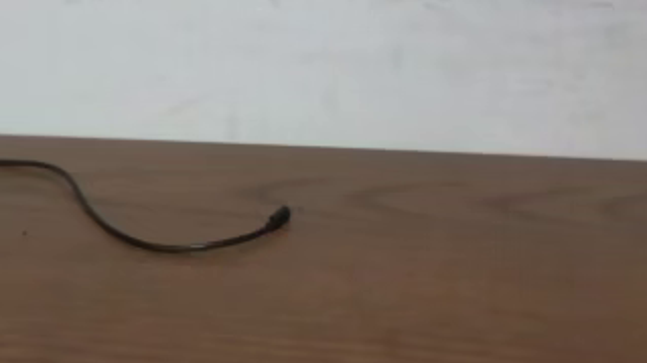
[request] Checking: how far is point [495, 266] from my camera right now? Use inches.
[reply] 18.0 in
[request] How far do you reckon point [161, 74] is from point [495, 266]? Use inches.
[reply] 13.1 in
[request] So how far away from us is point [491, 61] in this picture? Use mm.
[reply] 595 mm
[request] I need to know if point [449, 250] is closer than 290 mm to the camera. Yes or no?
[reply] no
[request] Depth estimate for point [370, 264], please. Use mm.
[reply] 450 mm
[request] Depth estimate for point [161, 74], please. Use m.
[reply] 0.591 m
